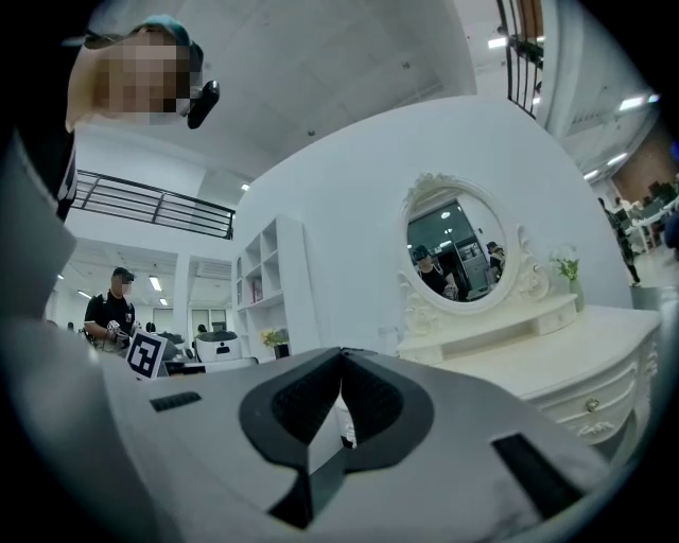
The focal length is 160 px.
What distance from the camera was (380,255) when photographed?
914 millimetres

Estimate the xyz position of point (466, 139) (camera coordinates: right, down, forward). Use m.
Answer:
(0.722, -0.742, 0.626)

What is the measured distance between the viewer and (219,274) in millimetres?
3117

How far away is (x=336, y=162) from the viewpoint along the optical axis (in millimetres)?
1250

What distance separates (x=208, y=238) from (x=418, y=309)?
3.525 metres

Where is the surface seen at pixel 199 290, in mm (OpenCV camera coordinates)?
(-4185, 666, 3798)

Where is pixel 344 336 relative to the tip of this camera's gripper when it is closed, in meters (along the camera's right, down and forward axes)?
(0.027, 0.397, 0.880)

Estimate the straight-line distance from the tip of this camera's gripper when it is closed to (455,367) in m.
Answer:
0.607

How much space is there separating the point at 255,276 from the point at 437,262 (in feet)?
4.985

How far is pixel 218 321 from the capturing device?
5.354 meters

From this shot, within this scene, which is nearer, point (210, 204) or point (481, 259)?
point (481, 259)

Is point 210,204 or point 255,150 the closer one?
point 210,204

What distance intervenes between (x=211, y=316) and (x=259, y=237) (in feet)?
20.682

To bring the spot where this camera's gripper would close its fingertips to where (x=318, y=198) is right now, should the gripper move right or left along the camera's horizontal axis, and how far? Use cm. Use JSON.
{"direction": "left", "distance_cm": 18.8}

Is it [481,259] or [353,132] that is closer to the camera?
[481,259]

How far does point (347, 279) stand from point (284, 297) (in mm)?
428

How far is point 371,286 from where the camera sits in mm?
922

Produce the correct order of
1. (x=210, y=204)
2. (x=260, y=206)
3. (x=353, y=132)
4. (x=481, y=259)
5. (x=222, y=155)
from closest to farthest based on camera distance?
1. (x=481, y=259)
2. (x=353, y=132)
3. (x=260, y=206)
4. (x=210, y=204)
5. (x=222, y=155)

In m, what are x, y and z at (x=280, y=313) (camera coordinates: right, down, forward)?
(-0.558, 0.422, 1.386)

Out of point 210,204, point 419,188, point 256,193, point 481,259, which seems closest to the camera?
point 481,259

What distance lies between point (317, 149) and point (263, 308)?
175.0cm

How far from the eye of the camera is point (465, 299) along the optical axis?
60.0cm

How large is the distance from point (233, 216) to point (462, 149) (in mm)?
4069

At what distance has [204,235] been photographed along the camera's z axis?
2.465 m

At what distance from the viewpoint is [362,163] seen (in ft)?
3.528

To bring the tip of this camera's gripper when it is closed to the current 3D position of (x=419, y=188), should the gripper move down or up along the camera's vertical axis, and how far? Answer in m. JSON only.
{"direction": "up", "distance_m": 0.465}

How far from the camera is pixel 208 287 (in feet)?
12.555
